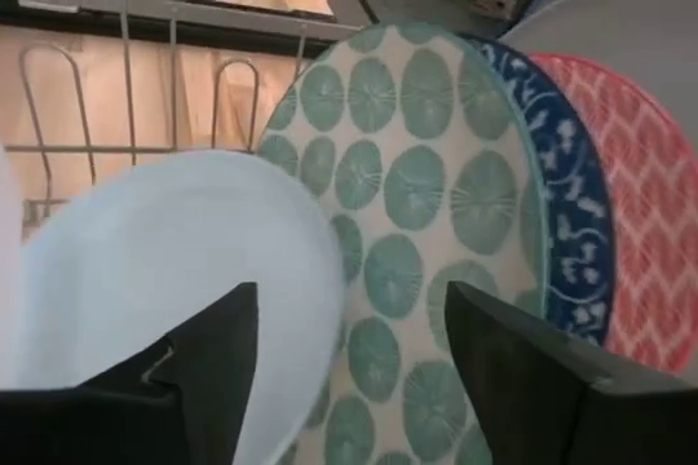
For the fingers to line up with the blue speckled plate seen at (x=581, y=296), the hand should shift 2.6 inches right.
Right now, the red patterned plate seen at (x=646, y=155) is 5.5 inches from the gripper tips.
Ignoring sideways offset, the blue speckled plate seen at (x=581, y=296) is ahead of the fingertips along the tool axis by 0.6 inches.
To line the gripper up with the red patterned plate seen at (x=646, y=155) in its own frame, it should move 4.6 inches right and 1.0 inches up.
